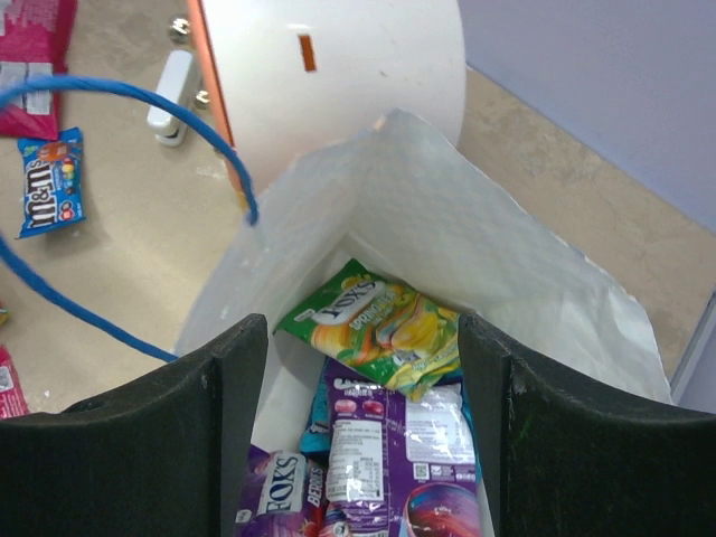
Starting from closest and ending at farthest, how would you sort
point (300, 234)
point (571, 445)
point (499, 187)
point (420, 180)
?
point (571, 445) < point (499, 187) < point (420, 180) < point (300, 234)

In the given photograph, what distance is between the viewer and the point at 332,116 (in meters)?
0.29

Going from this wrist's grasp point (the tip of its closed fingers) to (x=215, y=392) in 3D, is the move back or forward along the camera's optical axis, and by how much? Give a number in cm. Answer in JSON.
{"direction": "back", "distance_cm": 5.2}

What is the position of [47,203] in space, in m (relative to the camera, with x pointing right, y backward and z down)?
(-0.326, -0.445, -0.073)

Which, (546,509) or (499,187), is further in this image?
(499,187)

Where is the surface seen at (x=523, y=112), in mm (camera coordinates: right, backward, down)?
(205, -569, -211)

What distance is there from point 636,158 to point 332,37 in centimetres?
45.9

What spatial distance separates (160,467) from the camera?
72mm

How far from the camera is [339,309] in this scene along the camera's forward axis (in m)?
0.40

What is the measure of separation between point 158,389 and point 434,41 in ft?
0.93

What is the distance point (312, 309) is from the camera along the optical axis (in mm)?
418

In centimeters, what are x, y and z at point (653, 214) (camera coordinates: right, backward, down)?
(36.5, -55.0, -7.6)

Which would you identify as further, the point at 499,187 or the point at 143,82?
the point at 143,82

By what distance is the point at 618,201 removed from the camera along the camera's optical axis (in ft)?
1.80

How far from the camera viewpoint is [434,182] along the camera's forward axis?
25.8 centimetres

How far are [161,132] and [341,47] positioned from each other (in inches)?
11.24

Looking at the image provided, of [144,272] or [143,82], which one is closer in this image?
[144,272]

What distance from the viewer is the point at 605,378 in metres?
0.26

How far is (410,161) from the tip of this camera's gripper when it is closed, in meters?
0.14

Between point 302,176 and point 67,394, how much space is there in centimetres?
36.8

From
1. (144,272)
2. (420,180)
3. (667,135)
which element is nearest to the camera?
(420,180)

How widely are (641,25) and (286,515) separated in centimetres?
55.6

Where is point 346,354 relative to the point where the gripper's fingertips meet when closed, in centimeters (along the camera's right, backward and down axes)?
(-1.5, -21.4, 5.0)

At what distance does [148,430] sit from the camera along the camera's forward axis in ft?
0.22

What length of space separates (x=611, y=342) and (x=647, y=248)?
357mm

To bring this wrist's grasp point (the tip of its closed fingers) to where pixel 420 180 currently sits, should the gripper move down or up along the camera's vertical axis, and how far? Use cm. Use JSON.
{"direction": "up", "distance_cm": 7.3}

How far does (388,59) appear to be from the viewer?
0.931 feet
